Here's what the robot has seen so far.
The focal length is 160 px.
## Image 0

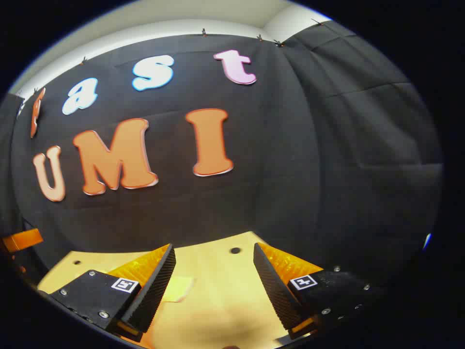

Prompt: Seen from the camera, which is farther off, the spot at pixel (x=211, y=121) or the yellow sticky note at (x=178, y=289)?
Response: The spot at pixel (x=211, y=121).

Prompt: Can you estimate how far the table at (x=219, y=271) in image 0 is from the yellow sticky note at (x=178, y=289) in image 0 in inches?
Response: Around 6.0 in.

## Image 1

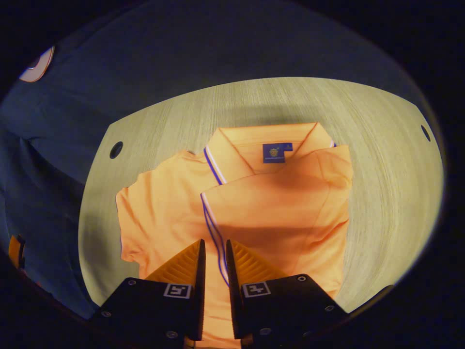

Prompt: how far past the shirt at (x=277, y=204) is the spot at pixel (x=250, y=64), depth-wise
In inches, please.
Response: Around 2.4 in.

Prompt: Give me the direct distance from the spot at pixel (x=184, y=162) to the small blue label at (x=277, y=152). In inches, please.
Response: Around 5.2 in.

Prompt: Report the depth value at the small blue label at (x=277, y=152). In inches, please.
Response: Around 7.6 in.

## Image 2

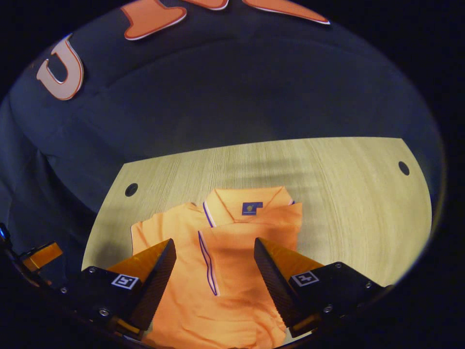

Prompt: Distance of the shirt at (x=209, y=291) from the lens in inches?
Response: Around 7.1 in.

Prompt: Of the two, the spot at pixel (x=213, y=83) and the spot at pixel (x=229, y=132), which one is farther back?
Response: The spot at pixel (x=229, y=132).

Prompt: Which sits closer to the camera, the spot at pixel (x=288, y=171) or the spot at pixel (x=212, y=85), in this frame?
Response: The spot at pixel (x=212, y=85).

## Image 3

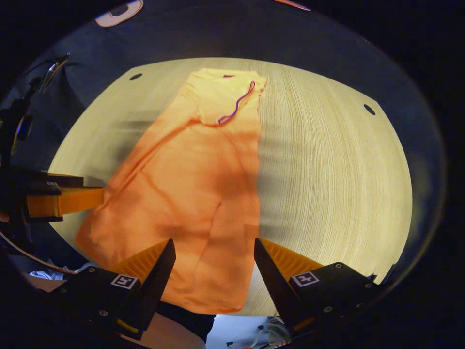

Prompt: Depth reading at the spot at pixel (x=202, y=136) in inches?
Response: Around 9.2 in.

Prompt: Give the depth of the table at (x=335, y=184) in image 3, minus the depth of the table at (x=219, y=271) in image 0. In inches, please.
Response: -8.3 in.

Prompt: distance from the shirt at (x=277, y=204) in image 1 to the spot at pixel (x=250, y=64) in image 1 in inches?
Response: Around 10.8 in.

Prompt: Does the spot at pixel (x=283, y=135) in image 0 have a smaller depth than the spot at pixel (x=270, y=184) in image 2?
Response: Nope.

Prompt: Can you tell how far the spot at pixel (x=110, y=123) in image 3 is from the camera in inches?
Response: Around 10.8 in.

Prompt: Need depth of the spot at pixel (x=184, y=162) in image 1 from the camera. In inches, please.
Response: Around 8.7 in.

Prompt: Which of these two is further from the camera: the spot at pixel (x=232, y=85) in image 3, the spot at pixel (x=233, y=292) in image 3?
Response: The spot at pixel (x=232, y=85) in image 3.

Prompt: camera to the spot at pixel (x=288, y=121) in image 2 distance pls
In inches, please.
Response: Around 12.8 in.

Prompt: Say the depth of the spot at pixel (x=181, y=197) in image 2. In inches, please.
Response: Around 13.6 in.

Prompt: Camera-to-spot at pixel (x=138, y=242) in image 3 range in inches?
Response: Around 6.7 in.

